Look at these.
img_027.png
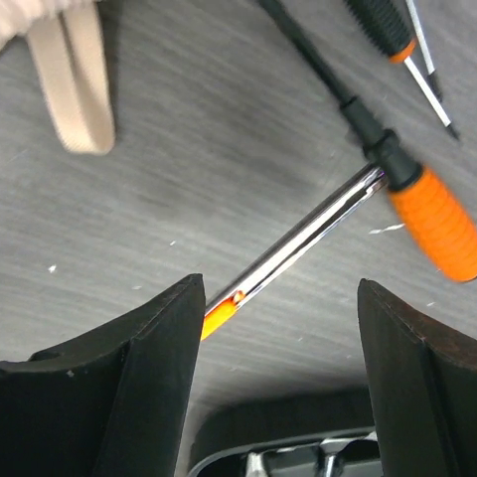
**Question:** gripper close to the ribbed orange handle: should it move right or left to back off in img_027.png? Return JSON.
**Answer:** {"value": "left"}

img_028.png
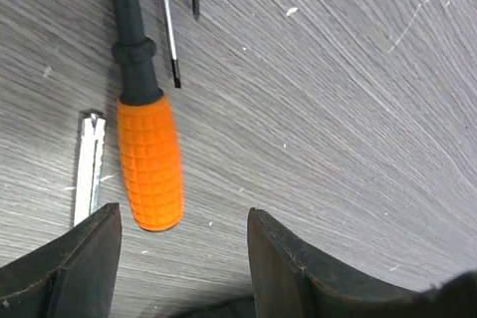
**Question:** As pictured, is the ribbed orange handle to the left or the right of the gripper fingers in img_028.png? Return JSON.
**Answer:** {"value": "left"}

